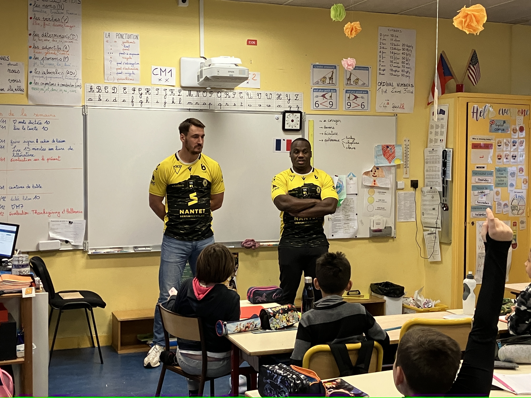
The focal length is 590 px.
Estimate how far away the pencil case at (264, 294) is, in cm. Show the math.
Endpoints: (246, 295), (282, 294)
Real size ≈ 22.8 cm
Size in the image = √((282 − 246)² + (295 − 294)²) = 36 px
Distance = focal length × real size / size in the image = 590 × 22.8 / 36 = 373.7 cm
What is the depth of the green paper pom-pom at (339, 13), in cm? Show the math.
Endpoints: (338, 3), (338, 21)
Real size ≈ 11.4 cm
Size in the image = 21 − 3 = 18 px
Distance = focal length × real size / size in the image = 590 × 11.4 / 18 = 373.7 cm
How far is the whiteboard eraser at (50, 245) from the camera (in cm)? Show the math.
Endpoints: (38, 245), (60, 244)
Real size ≈ 17.9 cm
Size in the image = √((60 − 38)² + (245 − 244)²) = 22 px
Distance = focal length × real size / size in the image = 590 × 17.9 / 22 = 480.0 cm
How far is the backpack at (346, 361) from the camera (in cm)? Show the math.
Endpoints: (327, 344), (374, 344)
Real size ≈ 19.2 cm
Size in the image = 374 − 327 = 47 px
Distance = focal length × real size / size in the image = 590 × 19.2 / 47 = 241.0 cm
